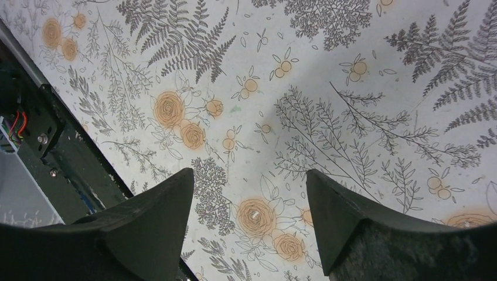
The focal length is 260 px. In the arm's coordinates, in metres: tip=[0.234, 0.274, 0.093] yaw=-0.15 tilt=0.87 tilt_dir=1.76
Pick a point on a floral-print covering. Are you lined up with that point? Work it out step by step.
Floral-print covering: pixel (254, 91)
Spot straight below the gripper: (286, 155)
Offset right in the picture ≈ -0.031 m
Offset up in the picture ≈ 0.060 m
Picture right, in the arm's axes = (cos(yaw), sin(yaw)) = (cos(-0.15), sin(-0.15)) = (0.989, -0.149)
Picture up, in the arm's axes = (-sin(yaw), cos(yaw)) = (0.149, 0.989)
Move = offset right × picture right + offset up × picture up = -0.031 × (0.989, -0.149) + 0.060 × (0.149, 0.989) = (-0.022, 0.064) m
Goal = tip + move = (0.234, 0.274) + (-0.022, 0.064) = (0.212, 0.338) m
Length of the move = √((-0.022)² + 0.064²) = 0.068 m
Lined up (within 0.02 m)? 0.068 ≥ 0.02, so no
